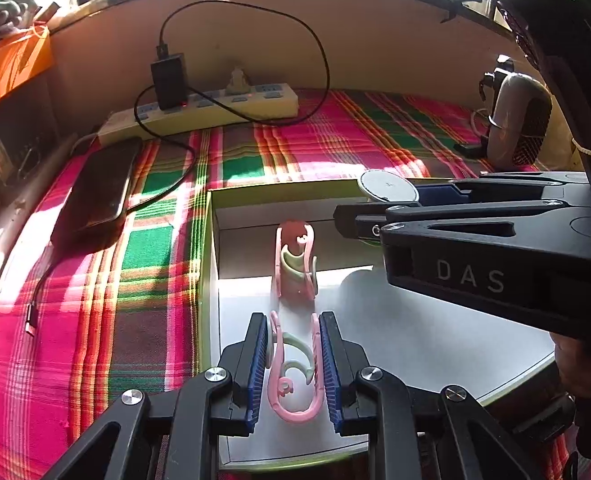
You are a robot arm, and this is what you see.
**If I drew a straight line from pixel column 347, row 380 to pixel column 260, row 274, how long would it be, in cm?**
9.9 cm

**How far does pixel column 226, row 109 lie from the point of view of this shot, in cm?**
28.8 cm

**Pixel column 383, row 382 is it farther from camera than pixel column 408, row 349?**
No

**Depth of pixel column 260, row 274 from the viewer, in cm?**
16.1 cm

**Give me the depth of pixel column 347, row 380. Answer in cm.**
7.2 cm

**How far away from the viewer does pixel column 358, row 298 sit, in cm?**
15.4 cm

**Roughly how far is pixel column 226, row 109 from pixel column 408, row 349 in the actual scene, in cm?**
29.6 cm

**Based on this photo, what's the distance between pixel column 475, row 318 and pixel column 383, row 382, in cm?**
11.7 cm

